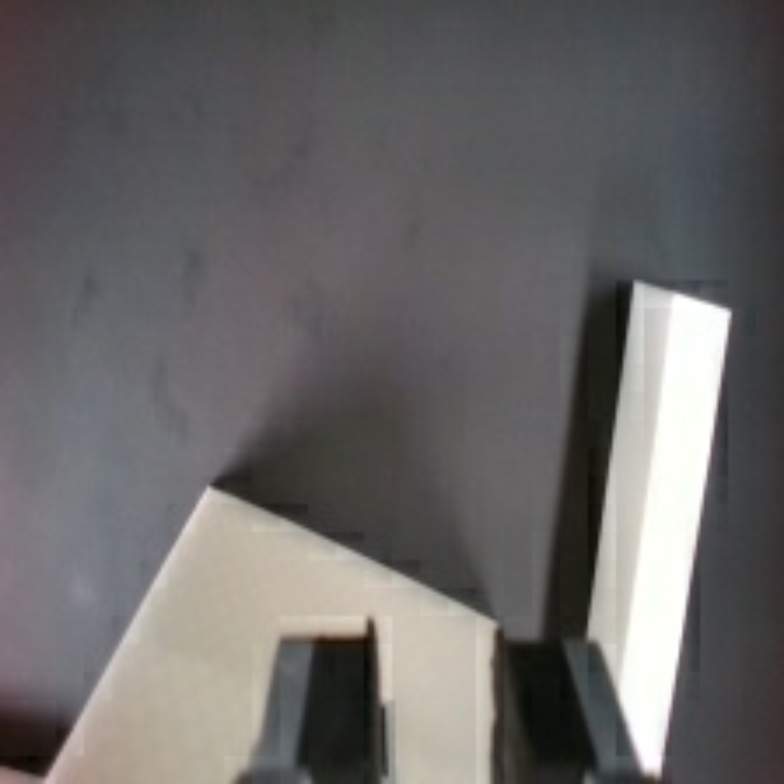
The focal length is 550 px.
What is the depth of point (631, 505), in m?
0.204
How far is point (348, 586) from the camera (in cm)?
20.6
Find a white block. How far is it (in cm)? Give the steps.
Pixel: (673, 362)
Endpoints: (604, 523), (694, 536)
Apparent size = sqrt((694 - 604)^2 + (536 - 523)^2) = 91 px
True size ≈ 3.3 cm
Distance = focal length * true size / apparent size = 550 * 3.3 / 91 = 19.9 cm
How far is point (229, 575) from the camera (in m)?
0.184
